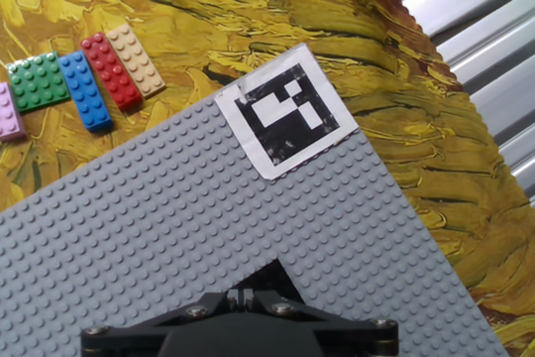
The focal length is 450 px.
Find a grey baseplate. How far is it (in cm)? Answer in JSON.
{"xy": [156, 227], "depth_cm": 26.9}
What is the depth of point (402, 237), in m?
0.28
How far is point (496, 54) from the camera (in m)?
0.30
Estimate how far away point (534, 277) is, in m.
0.28
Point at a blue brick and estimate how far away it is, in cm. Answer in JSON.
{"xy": [73, 64], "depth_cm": 27.3}
